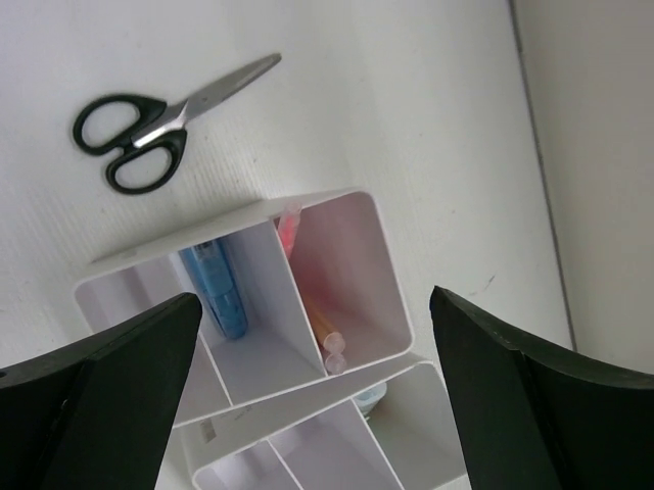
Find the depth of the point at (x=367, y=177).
14.1 inches.

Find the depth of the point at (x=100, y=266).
9.7 inches.

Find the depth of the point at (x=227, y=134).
11.7 inches.

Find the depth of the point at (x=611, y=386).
2.4 inches.

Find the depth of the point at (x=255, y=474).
12.8 inches.

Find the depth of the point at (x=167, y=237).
10.8 inches.

